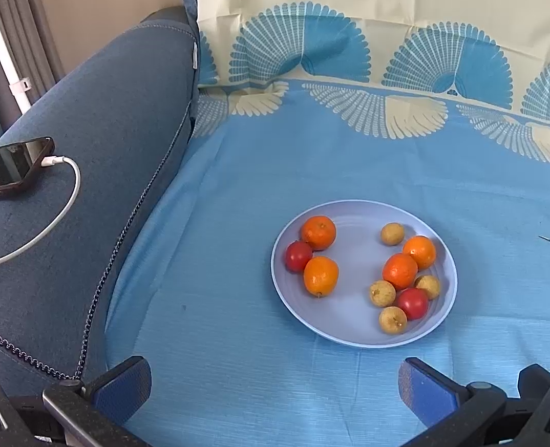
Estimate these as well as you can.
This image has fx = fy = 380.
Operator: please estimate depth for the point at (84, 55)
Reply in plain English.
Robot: 34.7 in from the camera.
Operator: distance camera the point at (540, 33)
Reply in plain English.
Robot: Its depth is about 21.7 in.
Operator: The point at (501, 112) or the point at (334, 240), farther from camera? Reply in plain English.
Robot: The point at (501, 112).
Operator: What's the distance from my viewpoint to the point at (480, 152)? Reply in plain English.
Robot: That's 21.8 in.
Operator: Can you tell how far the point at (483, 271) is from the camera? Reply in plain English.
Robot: It's about 15.6 in away.
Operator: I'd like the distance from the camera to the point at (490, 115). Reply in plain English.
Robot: About 25.0 in from the camera.
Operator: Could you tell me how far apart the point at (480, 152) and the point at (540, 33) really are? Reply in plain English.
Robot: Somewhere around 13.0 in.
